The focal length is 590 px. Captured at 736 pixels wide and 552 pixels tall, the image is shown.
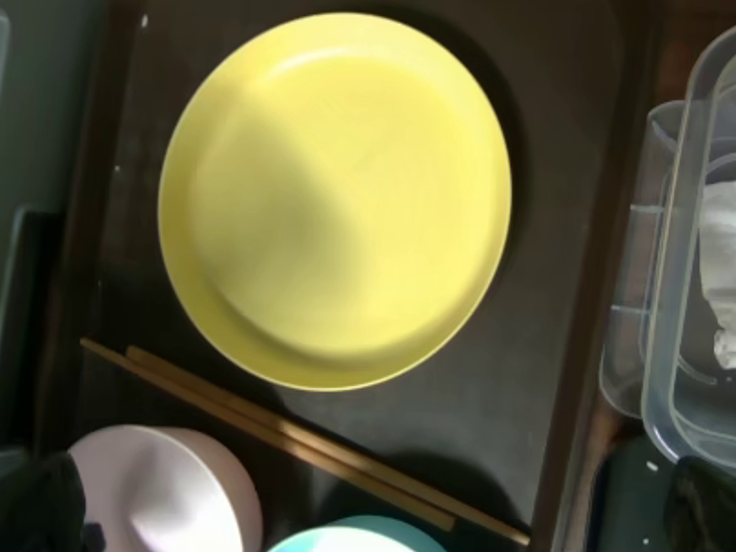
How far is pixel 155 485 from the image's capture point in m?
0.338

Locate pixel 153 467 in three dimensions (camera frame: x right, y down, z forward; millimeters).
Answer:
(-124, 111, 339)

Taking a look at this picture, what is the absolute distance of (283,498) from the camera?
0.315 meters

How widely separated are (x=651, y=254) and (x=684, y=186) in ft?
0.328

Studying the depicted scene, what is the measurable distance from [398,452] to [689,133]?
0.196 meters

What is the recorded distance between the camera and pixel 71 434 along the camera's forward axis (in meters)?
0.360

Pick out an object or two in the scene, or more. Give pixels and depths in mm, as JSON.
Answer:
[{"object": "chopsticks", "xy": [319, 443], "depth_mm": 306}]

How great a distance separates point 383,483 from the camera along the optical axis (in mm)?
295

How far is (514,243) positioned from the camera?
0.283m

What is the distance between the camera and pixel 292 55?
1.029ft

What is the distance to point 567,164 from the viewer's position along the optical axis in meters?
0.277

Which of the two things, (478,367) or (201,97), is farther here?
(201,97)

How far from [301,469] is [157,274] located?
139mm

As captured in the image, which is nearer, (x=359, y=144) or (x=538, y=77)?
(x=538, y=77)

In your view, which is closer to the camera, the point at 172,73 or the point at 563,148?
the point at 563,148

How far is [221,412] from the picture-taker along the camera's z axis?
326mm

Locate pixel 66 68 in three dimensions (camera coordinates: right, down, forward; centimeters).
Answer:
(-17.8, -12.3, 34.9)

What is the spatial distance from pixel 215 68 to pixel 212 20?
2.8 centimetres
